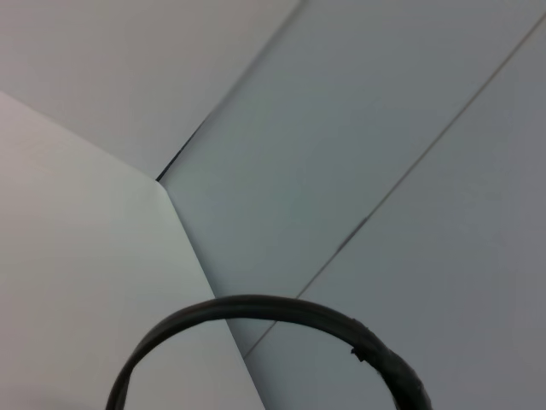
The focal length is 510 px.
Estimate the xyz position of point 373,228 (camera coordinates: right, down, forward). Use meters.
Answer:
(0.098, 0.023, 0.535)

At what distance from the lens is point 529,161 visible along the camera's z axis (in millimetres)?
452

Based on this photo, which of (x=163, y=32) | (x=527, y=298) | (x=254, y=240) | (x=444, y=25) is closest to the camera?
(x=527, y=298)

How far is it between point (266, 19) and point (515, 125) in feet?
1.444

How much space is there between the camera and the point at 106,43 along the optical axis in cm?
71.6

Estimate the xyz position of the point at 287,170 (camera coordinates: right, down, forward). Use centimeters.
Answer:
(1.1, -4.6, 66.3)

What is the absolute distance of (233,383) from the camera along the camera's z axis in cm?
51.0

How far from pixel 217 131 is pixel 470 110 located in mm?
411

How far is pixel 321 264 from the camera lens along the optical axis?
561 mm

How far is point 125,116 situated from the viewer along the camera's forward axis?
78.1cm

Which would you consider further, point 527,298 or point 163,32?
point 163,32

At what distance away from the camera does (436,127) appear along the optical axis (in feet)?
1.750

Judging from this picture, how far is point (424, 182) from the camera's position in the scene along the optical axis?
51.7cm

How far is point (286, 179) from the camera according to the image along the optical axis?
2.154ft

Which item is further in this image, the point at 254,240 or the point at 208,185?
the point at 208,185

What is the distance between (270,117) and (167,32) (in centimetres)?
18.9

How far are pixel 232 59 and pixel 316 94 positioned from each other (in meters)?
0.182

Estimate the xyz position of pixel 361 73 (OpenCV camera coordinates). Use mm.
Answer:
(103, -165, 643)

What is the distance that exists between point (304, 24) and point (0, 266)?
546 millimetres

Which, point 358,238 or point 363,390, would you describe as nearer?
point 363,390

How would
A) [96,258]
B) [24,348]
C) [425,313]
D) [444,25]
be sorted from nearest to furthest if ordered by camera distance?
[24,348] → [425,313] → [96,258] → [444,25]

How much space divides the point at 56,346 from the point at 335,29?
53.8 cm

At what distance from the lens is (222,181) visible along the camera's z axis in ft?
2.457
